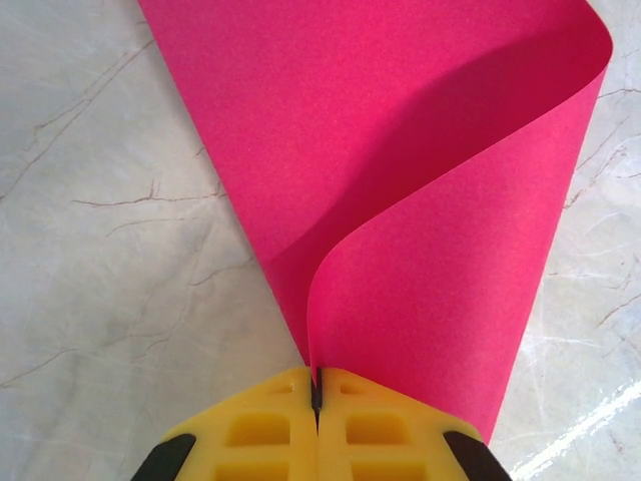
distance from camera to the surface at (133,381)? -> 89 mm.
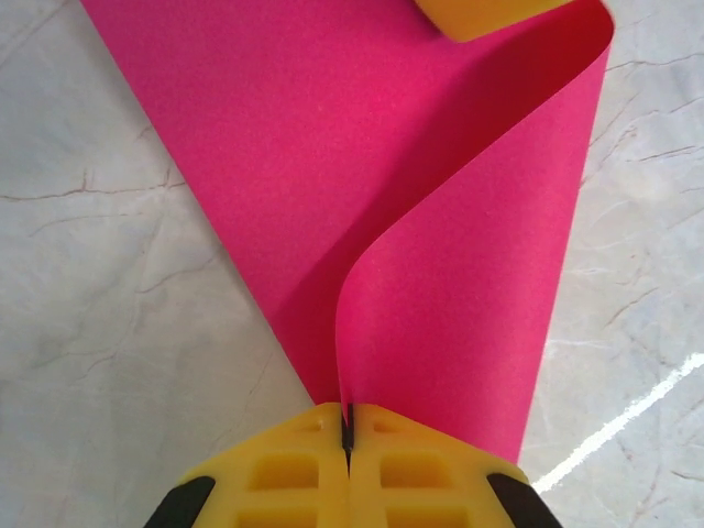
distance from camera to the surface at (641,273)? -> 112 mm.
